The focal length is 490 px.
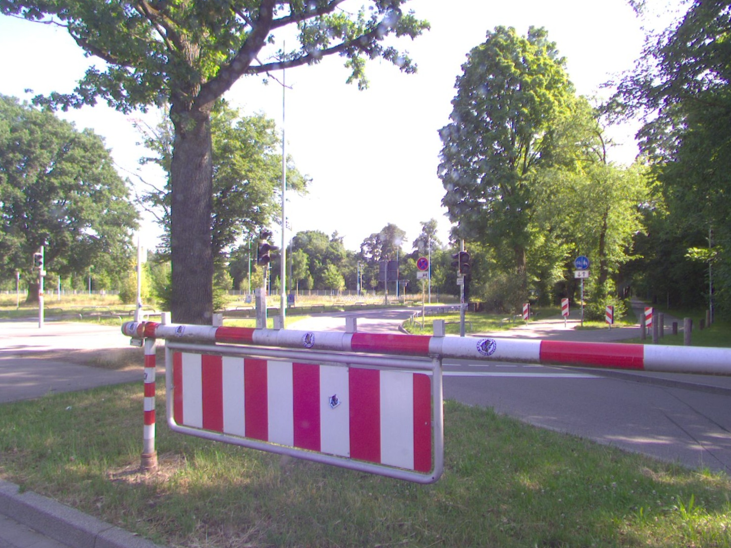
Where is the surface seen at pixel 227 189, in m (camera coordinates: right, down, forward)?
(-8.36, -4.96, 29.56)

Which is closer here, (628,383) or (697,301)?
(628,383)

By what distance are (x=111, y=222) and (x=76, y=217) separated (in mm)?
3325

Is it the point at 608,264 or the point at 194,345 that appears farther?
the point at 608,264

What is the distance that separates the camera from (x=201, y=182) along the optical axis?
34.1ft

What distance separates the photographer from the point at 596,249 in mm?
25213

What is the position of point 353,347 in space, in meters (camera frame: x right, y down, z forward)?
(-0.37, 2.13, 14.57)

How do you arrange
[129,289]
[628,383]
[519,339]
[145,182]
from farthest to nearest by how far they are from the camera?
[129,289]
[145,182]
[519,339]
[628,383]

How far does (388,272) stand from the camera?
177 ft

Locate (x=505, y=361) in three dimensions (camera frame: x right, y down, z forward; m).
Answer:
(3.65, 2.19, 12.67)

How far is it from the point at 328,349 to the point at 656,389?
25.7 feet

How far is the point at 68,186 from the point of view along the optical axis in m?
50.9

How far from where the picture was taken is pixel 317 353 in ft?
40.6

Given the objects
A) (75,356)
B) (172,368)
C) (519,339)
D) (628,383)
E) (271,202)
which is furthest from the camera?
(271,202)

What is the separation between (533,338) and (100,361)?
14773 millimetres

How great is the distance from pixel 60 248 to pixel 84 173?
29.2ft

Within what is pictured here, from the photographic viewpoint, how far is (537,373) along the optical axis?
415 inches

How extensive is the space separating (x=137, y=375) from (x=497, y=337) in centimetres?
1420

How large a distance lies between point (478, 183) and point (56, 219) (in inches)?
1529

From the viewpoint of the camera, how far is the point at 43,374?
826cm

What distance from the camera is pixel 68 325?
21.8 meters

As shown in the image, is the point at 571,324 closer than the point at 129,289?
Yes

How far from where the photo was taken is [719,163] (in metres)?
11.6
